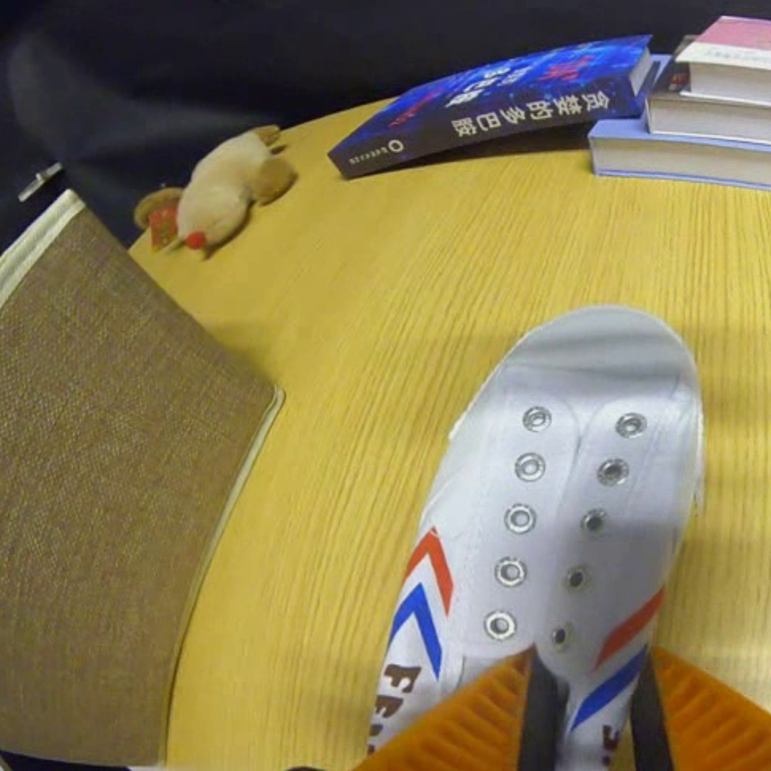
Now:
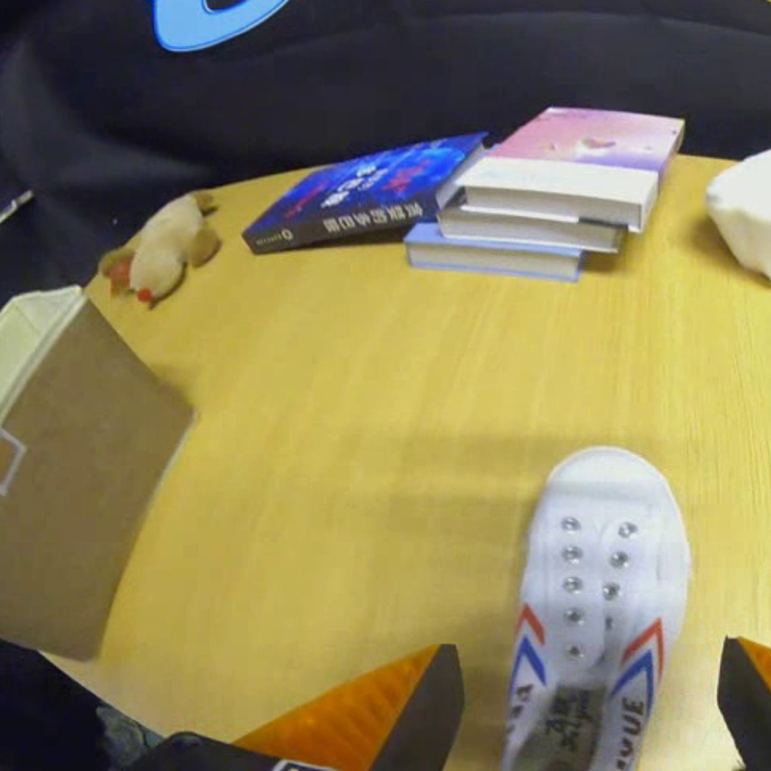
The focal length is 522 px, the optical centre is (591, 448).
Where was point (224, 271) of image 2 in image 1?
[304, 204]
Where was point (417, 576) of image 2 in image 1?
[750, 670]
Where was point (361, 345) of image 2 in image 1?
[551, 277]
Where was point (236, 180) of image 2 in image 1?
[307, 119]
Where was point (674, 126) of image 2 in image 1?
out of view
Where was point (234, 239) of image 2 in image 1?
[316, 164]
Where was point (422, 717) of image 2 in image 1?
on the gripper
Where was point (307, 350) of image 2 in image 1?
[457, 287]
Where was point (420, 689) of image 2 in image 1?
on the gripper
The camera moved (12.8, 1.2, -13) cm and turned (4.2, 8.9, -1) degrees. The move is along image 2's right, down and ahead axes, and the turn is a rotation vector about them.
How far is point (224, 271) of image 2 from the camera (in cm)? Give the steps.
In image 1: (304, 204)
Lens distortion: too large to triangulate
Depth ≈ 46.8 cm
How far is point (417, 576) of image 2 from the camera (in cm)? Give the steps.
In image 1: (750, 670)
Lens distortion: too large to triangulate
Depth ≈ 28.3 cm
